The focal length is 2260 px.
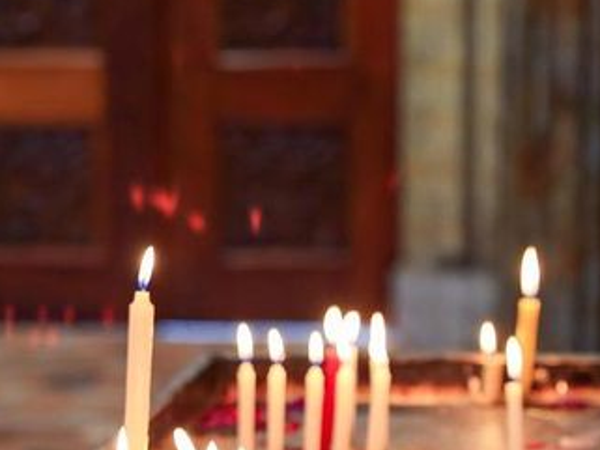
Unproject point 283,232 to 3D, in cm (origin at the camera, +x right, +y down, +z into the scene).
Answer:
(-6, 3, 806)

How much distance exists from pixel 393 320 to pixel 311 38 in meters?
1.03

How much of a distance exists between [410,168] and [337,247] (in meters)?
0.51

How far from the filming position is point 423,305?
301 inches

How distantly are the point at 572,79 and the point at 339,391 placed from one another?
3097mm

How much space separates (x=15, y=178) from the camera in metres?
8.12

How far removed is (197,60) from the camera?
800 centimetres

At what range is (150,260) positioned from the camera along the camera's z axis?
2.24 metres

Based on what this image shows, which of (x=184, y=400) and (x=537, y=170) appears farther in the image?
(x=537, y=170)

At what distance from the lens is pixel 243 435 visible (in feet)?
8.09

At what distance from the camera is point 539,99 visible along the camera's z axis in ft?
18.0

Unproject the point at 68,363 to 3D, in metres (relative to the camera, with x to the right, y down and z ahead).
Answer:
(-0.79, 0.47, 7.70)

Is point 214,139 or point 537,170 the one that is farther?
point 214,139

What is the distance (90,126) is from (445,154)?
4.34 feet

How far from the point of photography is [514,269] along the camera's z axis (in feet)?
18.3

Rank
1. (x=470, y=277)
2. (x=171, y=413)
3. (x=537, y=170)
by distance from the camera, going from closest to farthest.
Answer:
(x=171, y=413) → (x=537, y=170) → (x=470, y=277)

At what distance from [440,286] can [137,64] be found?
1360mm

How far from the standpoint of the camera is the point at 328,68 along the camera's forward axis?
26.1ft

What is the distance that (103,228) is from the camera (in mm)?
8106

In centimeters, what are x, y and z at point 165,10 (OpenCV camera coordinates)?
(-48, -76, 800)

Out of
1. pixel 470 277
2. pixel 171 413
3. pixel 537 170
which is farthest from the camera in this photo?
pixel 470 277

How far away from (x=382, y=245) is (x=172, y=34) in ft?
3.45

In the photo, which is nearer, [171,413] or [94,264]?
[171,413]
